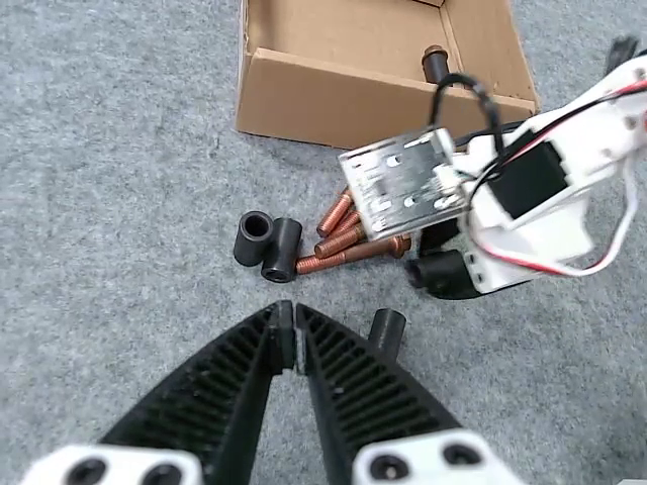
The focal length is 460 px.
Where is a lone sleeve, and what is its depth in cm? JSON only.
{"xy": [384, 331], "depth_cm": 23.7}
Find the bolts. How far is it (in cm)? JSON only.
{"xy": [354, 237], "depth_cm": 25.7}
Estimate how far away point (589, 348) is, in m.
0.277
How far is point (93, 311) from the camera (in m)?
0.221
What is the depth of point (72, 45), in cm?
26.8
